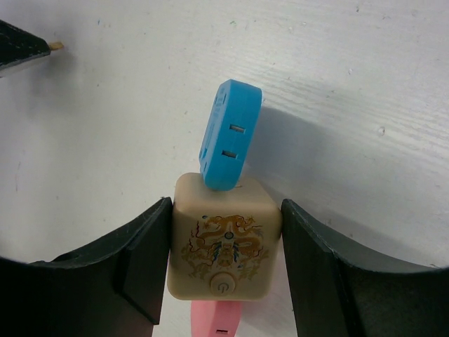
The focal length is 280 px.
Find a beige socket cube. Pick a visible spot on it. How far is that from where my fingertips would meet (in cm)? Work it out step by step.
Where the fingertips would meet: at (227, 206), depth ≈ 14.9 cm
Beige socket cube: at (226, 232), depth ≈ 13.1 cm
Ahead = object depth - fingertip depth = 13.1 - 14.9 = -1.8 cm
Right of the fingertips ≈ 0.0 cm
Down from the fingertips ≈ 1.0 cm
Total distance = √(ahead² + right² + down²) = √((-1.8)² + 0.0² + 1.0²) = 2.1 cm
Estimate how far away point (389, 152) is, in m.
0.160
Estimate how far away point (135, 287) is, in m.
0.084
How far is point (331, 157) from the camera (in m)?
0.175
